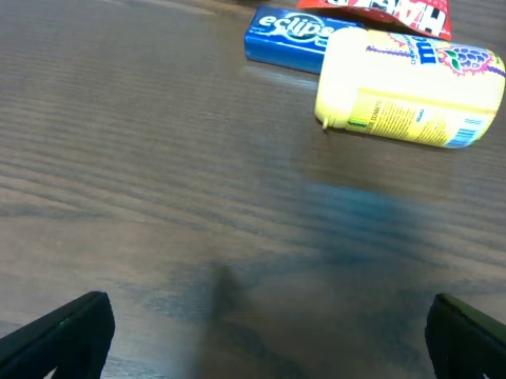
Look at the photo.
Input: Suppose the red packet at (423, 15) gets flicked horizontally so it leaves the picture as soon as possible. Does it go right or left?
Output: Right
Input: Suppose the blue Oreo pack gets packed so it sits right over the yellow bottle at (410, 88). In the photo, does the blue Oreo pack move right or left?
Output: Right
Input: Horizontally in the camera view, the space between the yellow bottle at (410, 88) and the blue Oreo pack lies on which side of the yellow bottle at (410, 88), right or left?
Output: Left
Input: Using the usual image convention with the origin at the top-left corner, which has a greater row index: the yellow bottle at (410, 88) or the red packet at (423, 15)?
Output: The yellow bottle
Input: Viewed in portrait after a clockwise quarter-turn, does the red packet at (423, 15) lie toward the top or bottom?
Output: Bottom
